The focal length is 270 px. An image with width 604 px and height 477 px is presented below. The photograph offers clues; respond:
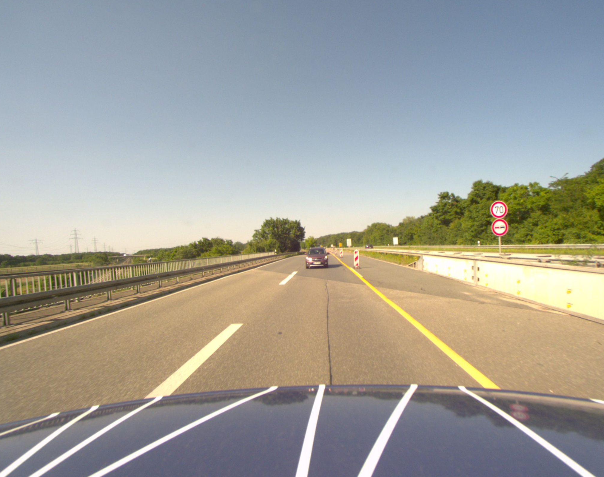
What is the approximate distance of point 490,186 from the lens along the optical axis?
38.0m

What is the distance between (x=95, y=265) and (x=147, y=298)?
77915 millimetres

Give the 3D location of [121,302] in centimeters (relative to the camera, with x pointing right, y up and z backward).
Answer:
(-576, -208, -916)

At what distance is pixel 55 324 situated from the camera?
6752mm

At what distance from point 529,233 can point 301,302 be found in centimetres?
3294

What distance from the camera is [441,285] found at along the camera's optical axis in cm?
966

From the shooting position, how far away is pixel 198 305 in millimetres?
8484

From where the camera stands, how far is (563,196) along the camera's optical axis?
1564 inches

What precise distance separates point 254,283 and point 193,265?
3.45m

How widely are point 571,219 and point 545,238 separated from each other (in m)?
3.10

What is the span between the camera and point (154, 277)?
12634 mm

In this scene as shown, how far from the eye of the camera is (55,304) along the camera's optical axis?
6.79m

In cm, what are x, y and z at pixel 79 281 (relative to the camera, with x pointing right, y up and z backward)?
(-690, -137, -901)

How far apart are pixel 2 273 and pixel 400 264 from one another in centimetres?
8565

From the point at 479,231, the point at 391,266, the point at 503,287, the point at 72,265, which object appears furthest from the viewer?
the point at 72,265

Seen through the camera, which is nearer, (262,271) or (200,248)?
(262,271)

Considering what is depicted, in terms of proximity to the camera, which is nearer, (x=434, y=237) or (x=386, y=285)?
(x=386, y=285)

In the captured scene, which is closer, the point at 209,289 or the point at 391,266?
the point at 209,289

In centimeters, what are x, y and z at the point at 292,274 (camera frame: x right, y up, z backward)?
(-52, -222, -1637)

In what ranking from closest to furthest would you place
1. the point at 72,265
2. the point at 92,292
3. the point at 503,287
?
1. the point at 503,287
2. the point at 92,292
3. the point at 72,265

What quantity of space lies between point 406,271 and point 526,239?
2365 centimetres

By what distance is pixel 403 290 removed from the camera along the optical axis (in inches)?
361

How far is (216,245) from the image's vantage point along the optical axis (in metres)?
74.1
